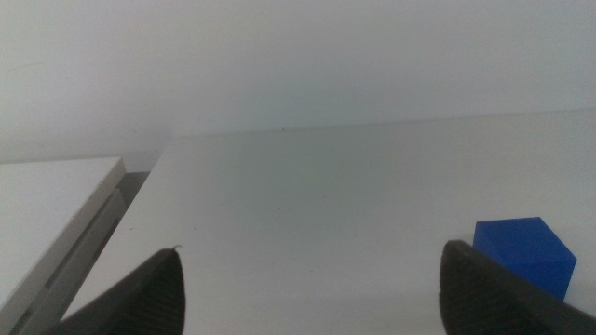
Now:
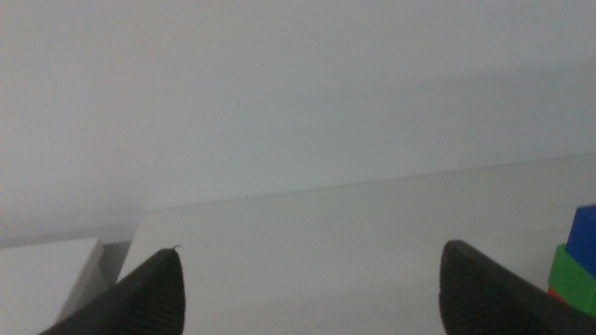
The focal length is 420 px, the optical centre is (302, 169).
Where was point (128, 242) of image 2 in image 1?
[147, 172]
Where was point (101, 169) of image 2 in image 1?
[126, 85]
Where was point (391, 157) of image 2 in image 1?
[449, 95]
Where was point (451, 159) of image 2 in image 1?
[520, 102]
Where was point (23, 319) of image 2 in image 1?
[26, 226]
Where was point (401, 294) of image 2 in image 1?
[460, 228]
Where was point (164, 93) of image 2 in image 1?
out of view
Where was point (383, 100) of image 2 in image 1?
[447, 21]
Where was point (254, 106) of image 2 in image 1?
[297, 19]
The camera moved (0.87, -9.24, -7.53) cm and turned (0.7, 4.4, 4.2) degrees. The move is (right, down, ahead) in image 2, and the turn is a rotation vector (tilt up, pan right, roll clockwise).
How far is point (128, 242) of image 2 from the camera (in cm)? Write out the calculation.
In image 1: (147, 172)
Lens distortion: small
With the camera's turn undone = (147, 172) rotated by (-0.7, -4.4, -4.2) degrees = (110, 190)
Disparity in y = 190 − 242 = -52 px
Pixels from centre = 190 − 169 = 21 px
Depth = (focal length × move down − pixels from centre × move ahead) ÷ disparity = (420 × (-9.24) − 21 × (-7.53)) ÷ (-52) = (-3880.8 − (-158.13)) ÷ (-52) = -3722.67 ÷ (-52) = 71.6 cm
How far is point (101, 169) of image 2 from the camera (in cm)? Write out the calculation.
In image 1: (126, 85)
Lens distortion: small
With the camera's turn undone = (126, 85) rotated by (-0.7, -4.4, -4.2) degrees = (81, 102)
Disparity in y = 102 − 169 = -67 px
Pixels from centre = 102 − 169 = -67 px
Depth = (focal length × move down − pixels from centre × move ahead) ÷ disparity = (420 × (-9.24) − (-67) × (-7.53)) ÷ (-67) = (-3880.8 − 504.51) ÷ (-67) = -4385.31 ÷ (-67) = 65.5 cm
